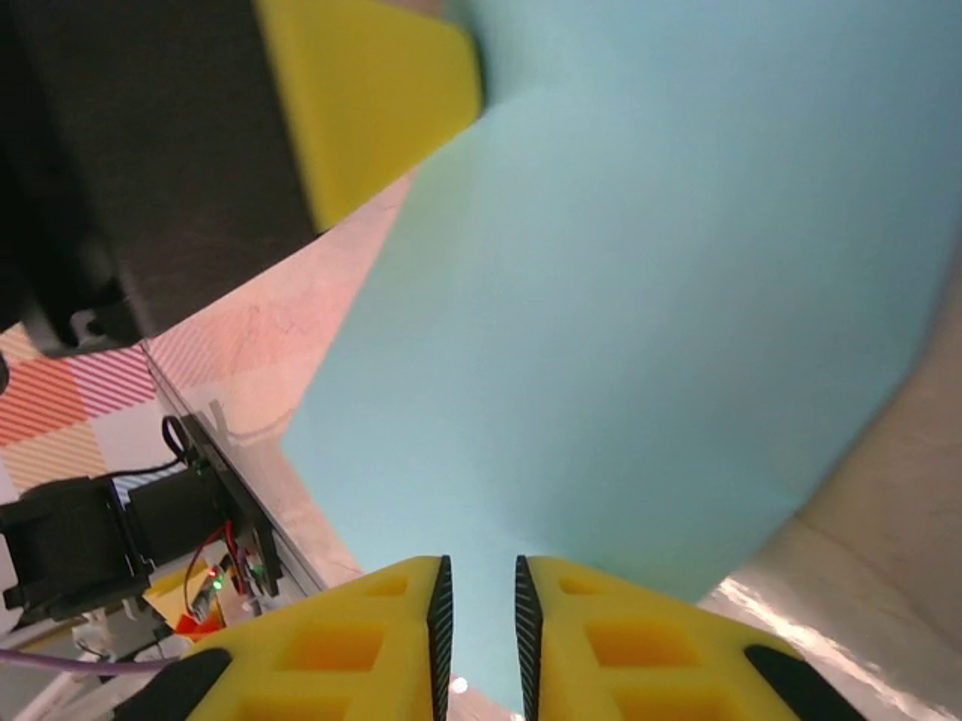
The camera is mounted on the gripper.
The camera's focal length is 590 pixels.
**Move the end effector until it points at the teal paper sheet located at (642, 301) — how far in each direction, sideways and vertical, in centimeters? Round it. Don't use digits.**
Two centimetres to the right, four centimetres up

